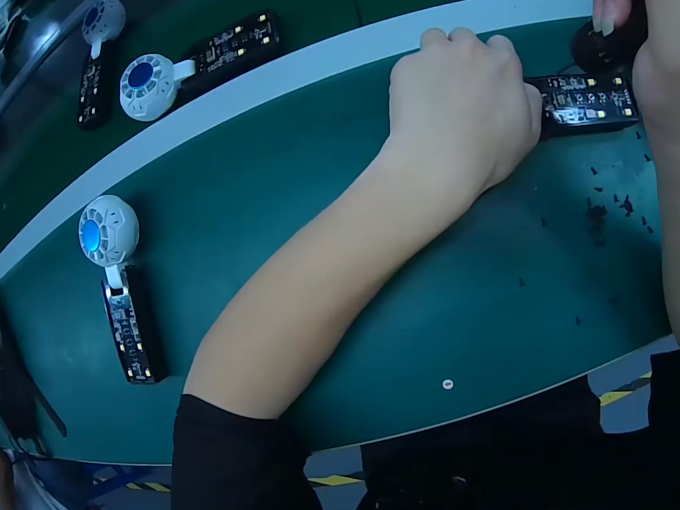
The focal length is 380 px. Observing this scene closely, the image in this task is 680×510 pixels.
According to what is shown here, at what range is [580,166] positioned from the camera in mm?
241

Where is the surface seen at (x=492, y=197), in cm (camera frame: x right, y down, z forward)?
(11.2, -4.3, 26.1)

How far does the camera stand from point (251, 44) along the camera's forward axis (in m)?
0.296

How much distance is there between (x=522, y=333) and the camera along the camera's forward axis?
25.9cm

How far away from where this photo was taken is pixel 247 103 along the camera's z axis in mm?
308

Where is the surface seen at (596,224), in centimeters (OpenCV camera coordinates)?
(19.4, -2.2, 24.0)

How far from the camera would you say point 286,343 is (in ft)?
0.718

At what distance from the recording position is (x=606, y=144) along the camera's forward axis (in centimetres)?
23.4

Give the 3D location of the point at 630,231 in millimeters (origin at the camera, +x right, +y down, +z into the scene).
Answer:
(225, -17, 231)

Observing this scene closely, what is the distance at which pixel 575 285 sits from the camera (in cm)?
24.7

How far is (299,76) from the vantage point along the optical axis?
0.298 metres

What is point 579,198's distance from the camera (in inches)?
9.56

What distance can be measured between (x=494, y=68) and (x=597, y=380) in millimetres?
998
